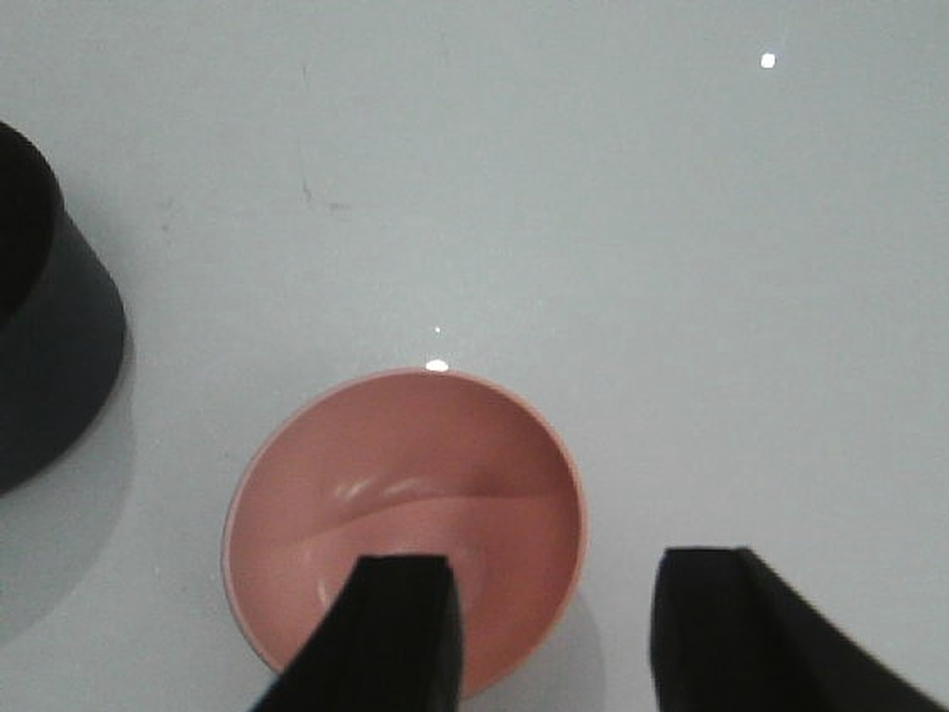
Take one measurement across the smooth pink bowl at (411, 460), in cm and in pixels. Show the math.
True size: about 13.2 cm
Edges: (232, 502), (584, 550)
Size in pixels = sqrt((584 - 232)^2 + (550 - 502)^2) = 355 px
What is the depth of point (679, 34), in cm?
54.7
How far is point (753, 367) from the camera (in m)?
0.42
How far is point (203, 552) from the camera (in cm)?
36.4
